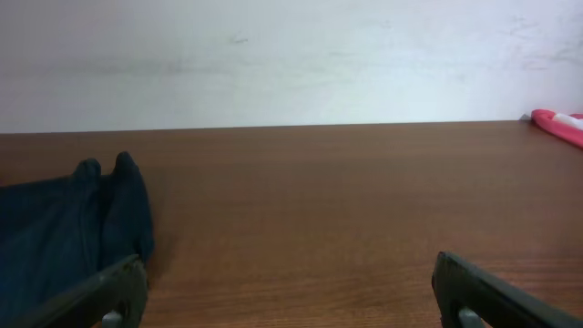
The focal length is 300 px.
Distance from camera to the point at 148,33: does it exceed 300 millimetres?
Yes

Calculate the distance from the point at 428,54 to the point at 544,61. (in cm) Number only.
26.4

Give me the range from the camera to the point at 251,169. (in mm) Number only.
488

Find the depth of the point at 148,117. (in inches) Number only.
24.2

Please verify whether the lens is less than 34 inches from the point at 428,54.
Yes

